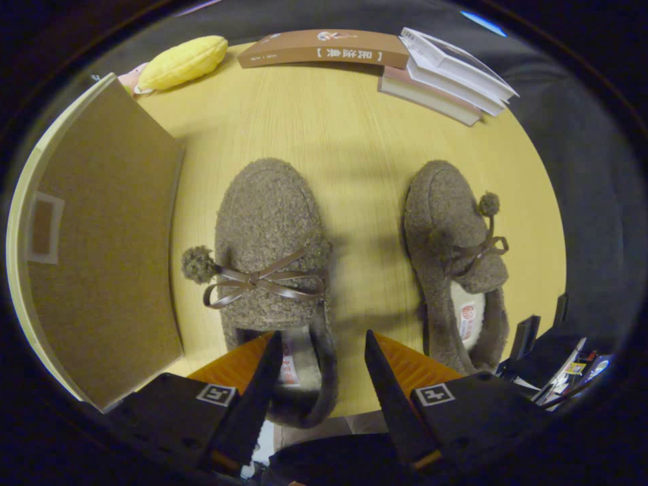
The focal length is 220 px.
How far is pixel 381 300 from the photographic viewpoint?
0.660 feet

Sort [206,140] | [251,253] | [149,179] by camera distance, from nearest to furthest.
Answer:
[251,253] < [149,179] < [206,140]

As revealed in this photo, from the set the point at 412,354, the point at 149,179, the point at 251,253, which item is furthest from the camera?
the point at 149,179

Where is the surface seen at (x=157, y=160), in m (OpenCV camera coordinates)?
(-0.162, -0.094, 0.155)

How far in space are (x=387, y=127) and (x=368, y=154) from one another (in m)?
0.062

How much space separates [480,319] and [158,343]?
29.9 centimetres

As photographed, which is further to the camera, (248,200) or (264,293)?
(248,200)

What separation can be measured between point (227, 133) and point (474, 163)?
0.333 m

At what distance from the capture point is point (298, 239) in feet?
0.434

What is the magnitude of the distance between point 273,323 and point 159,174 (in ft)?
0.639

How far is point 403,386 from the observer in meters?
0.071

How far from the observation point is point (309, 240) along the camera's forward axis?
0.134m

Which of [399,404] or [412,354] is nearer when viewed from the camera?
[399,404]

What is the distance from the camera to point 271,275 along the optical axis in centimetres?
11.5

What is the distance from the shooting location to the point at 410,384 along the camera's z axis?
0.235 ft

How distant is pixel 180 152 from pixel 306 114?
0.528 ft

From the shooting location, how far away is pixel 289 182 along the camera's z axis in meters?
0.153

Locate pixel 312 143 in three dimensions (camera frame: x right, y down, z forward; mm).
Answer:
(-14, -127, 223)

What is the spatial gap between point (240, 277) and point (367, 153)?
0.201 metres

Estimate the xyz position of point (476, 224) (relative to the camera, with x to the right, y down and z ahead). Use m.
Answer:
(0.120, -0.018, 0.144)

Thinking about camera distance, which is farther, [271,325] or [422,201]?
[422,201]

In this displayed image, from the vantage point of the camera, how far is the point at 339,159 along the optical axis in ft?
0.728

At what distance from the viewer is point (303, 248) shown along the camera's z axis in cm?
12.7
